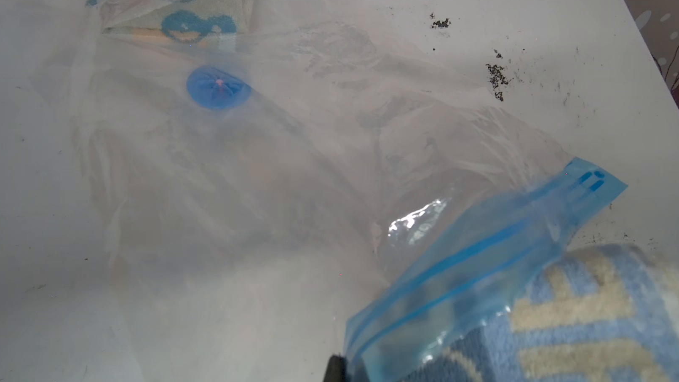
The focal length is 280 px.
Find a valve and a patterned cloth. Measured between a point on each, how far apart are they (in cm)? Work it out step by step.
Valve: pixel (219, 87), depth ≈ 26.5 cm
Patterned cloth: pixel (177, 8), depth ≈ 27.6 cm
Difference in the image plane ≈ 8.9 cm
Depth difference = 27.6 - 26.5 = 1.1 cm
Straight-line distance = √(difference in the image plane² + depth difference²) = √(8.9² + 1.1²) = 9.0 cm
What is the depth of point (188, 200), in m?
0.237
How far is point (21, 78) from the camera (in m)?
0.233
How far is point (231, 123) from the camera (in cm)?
26.0
